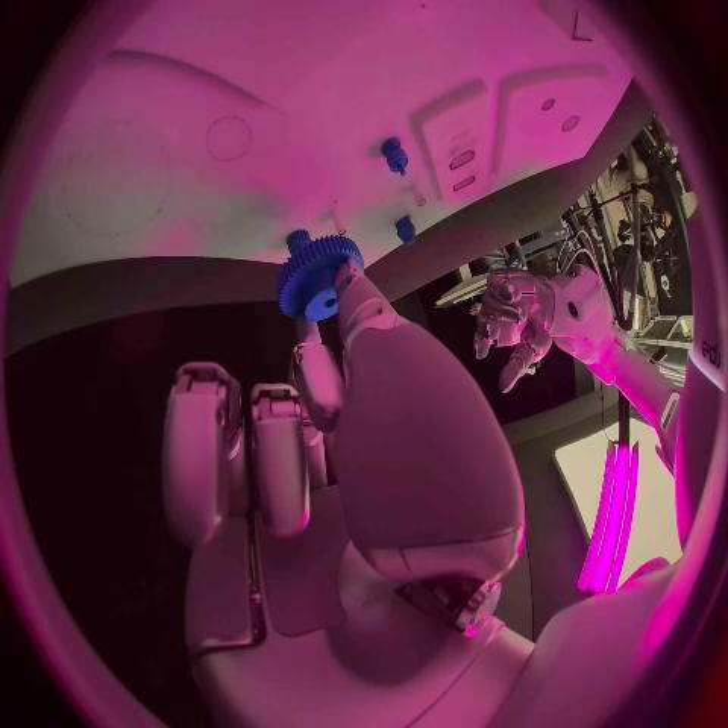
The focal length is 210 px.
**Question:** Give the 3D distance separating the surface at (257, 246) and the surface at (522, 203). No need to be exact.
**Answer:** 40 cm

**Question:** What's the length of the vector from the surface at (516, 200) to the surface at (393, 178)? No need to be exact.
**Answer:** 25 cm

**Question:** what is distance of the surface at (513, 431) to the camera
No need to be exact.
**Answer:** 228 cm

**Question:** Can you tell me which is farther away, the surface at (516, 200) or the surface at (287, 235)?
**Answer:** the surface at (516, 200)

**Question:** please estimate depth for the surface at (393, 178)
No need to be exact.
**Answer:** 14 cm

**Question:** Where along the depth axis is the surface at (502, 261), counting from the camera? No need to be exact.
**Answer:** 123 cm

